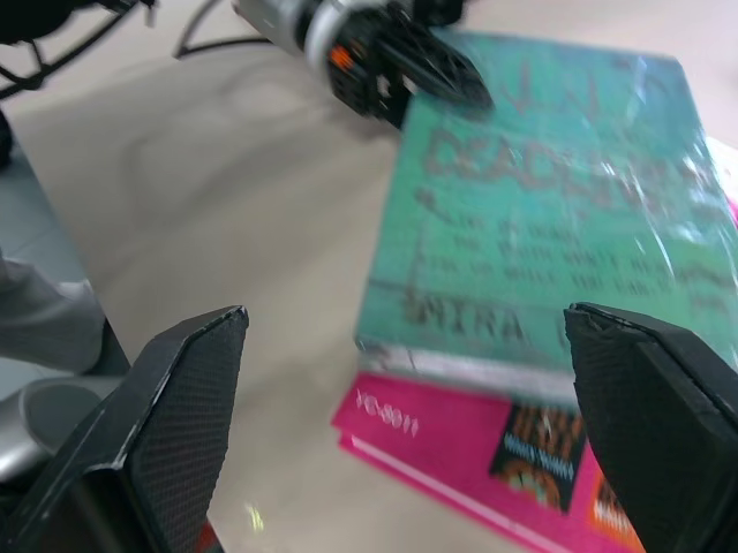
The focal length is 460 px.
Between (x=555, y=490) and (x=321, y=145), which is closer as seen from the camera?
(x=555, y=490)

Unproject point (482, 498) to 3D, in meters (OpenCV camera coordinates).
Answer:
(0.046, 0.086, 0.175)

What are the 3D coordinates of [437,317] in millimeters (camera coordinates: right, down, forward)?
(28, 16, 173)

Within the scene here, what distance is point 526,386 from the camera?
0.176m

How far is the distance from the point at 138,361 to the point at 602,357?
0.081 metres

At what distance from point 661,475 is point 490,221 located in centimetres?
14.0

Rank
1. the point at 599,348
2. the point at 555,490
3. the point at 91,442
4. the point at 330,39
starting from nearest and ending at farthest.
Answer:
1. the point at 91,442
2. the point at 599,348
3. the point at 555,490
4. the point at 330,39

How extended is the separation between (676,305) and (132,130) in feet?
1.124

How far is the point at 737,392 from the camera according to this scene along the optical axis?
0.061 metres

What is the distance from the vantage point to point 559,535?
16.6 centimetres

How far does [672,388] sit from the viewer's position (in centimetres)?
6.4

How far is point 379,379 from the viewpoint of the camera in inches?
7.94

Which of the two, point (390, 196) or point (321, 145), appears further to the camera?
point (321, 145)

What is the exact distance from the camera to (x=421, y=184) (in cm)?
20.8

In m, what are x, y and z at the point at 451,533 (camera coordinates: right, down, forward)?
(0.035, 0.102, 0.178)

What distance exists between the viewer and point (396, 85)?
26.0cm

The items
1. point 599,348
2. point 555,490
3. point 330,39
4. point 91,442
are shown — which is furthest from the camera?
point 330,39

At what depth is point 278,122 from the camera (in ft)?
1.037

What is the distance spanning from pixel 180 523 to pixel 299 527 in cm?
13.5

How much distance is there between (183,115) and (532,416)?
0.298 meters

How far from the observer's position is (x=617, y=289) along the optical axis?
0.173 metres

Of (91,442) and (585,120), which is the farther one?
(585,120)

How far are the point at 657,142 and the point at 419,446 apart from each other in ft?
0.608
